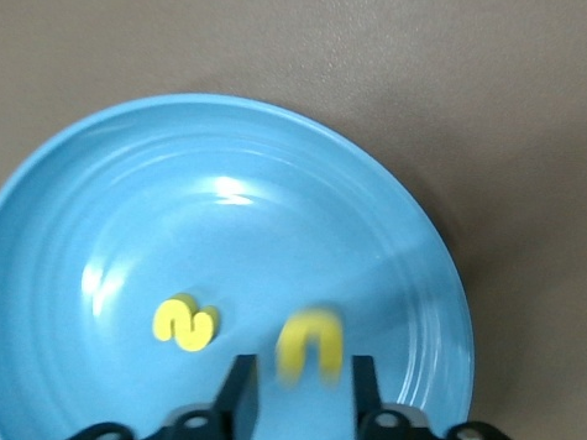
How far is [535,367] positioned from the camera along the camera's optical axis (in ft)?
0.624

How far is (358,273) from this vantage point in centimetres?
18.7

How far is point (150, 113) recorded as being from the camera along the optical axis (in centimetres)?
17.3

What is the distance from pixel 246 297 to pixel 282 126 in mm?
73

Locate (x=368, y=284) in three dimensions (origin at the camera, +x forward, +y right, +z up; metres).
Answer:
(0.187, 0.030, -0.025)

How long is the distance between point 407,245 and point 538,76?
0.079m

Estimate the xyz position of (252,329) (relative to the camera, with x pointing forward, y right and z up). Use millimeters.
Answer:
(202, -17, -45)

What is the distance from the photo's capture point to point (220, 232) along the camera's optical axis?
19.5 cm

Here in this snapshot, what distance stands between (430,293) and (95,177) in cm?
13.7

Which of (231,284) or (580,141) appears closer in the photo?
(580,141)

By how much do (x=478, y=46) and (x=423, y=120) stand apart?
3.3 cm

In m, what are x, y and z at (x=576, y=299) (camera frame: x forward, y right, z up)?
(0.182, 0.112, -0.032)

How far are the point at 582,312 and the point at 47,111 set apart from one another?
0.232 m

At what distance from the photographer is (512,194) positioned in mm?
177

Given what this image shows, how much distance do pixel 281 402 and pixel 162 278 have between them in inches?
2.84

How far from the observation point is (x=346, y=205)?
0.179 m

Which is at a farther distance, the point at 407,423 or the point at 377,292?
the point at 377,292

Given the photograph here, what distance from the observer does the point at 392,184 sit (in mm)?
162

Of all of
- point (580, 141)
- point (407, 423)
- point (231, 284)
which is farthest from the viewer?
point (231, 284)

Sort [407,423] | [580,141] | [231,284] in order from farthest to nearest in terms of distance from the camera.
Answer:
[231,284] > [580,141] > [407,423]

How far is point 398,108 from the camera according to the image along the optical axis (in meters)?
0.178

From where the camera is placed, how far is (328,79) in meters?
0.181

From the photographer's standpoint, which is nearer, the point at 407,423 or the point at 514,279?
the point at 407,423
